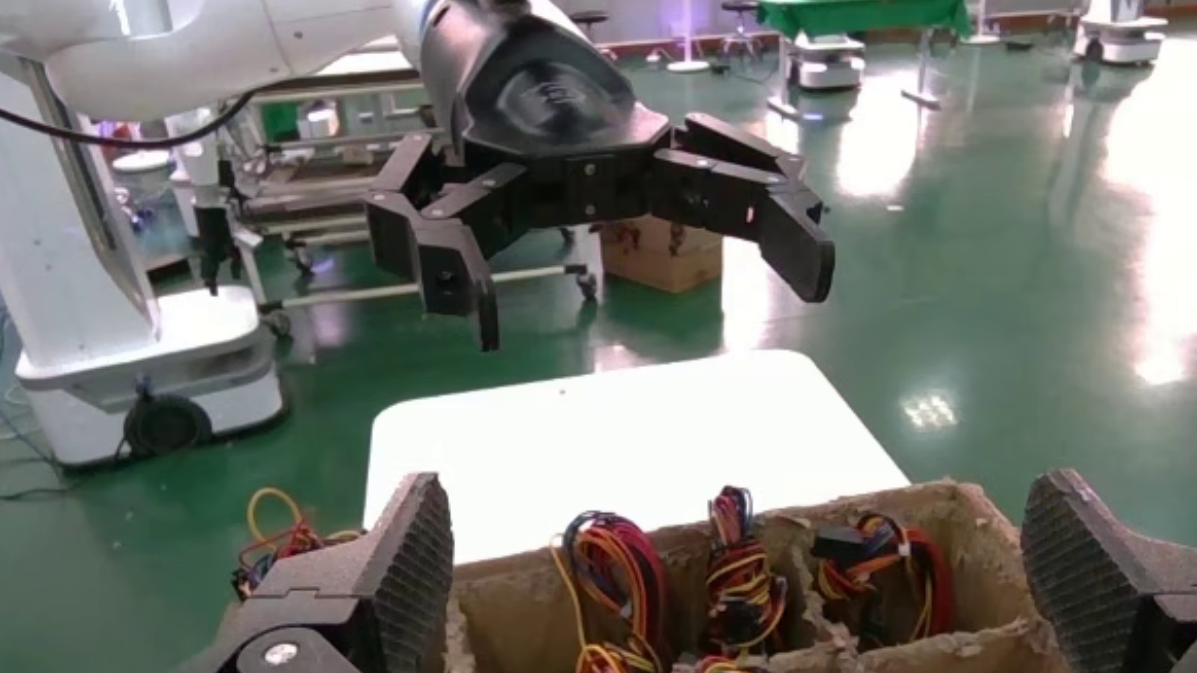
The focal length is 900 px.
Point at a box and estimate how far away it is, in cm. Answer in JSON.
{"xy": [659, 254], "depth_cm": 334.3}
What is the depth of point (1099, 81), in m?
5.915
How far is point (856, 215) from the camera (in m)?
3.960
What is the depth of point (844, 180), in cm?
436.7
